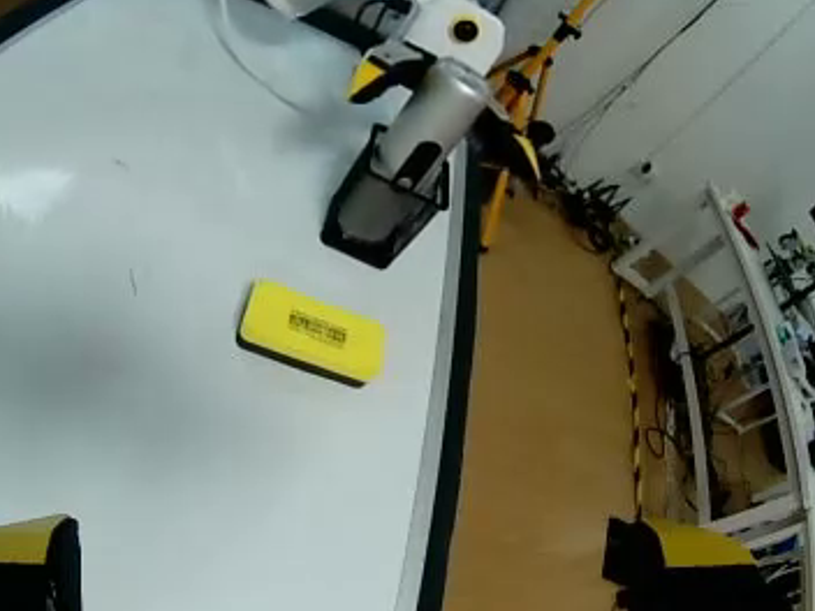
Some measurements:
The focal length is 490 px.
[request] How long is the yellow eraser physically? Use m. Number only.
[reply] 0.108
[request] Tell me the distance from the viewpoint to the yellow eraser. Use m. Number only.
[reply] 0.350
